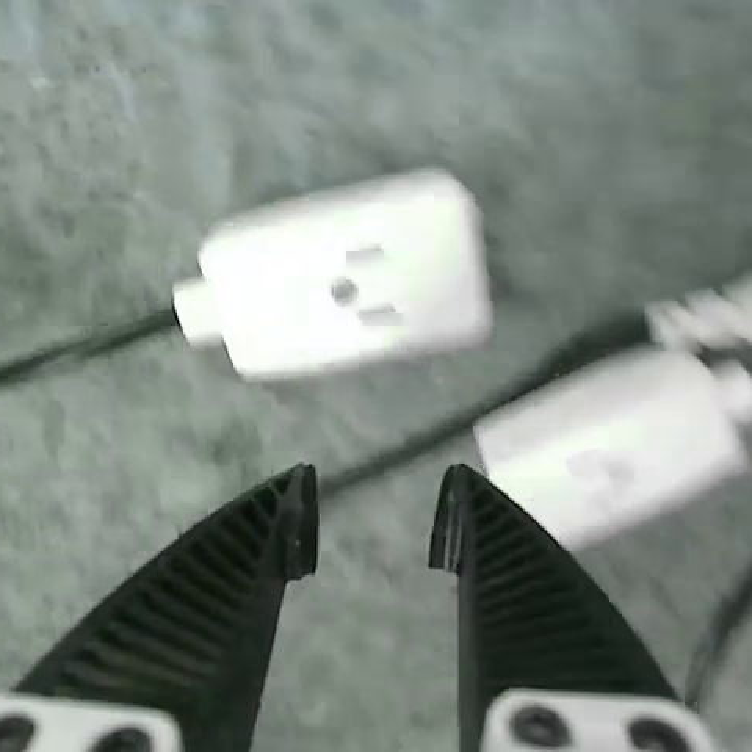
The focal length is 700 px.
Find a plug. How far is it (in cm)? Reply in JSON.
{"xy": [343, 278], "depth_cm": 13.4}
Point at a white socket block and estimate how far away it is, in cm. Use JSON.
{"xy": [614, 445], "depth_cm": 15.1}
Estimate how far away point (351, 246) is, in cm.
13.1
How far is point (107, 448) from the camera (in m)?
0.183
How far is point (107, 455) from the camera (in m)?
0.185
